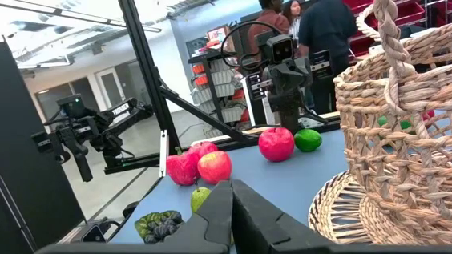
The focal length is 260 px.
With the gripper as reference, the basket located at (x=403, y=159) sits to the right.
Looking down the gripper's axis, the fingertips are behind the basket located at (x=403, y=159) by 9 centimetres.
